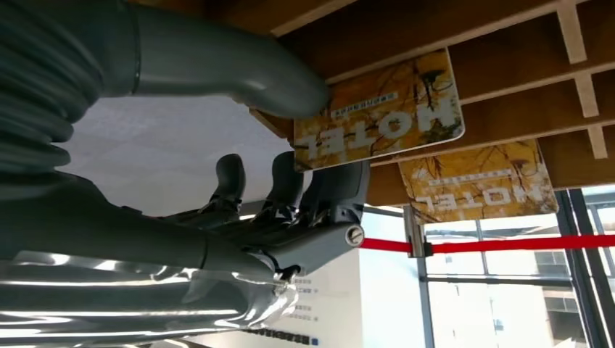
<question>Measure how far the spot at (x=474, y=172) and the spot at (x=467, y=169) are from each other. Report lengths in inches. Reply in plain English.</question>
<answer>That's roughly 0.1 inches.</answer>
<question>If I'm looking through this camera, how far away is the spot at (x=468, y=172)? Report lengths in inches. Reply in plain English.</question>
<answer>About 4.3 inches.</answer>
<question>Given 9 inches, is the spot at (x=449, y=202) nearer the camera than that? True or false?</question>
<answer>true</answer>
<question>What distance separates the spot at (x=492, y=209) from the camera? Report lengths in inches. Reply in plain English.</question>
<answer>The depth is 4.2 inches.</answer>
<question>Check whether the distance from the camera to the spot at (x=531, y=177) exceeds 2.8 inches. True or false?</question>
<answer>true</answer>
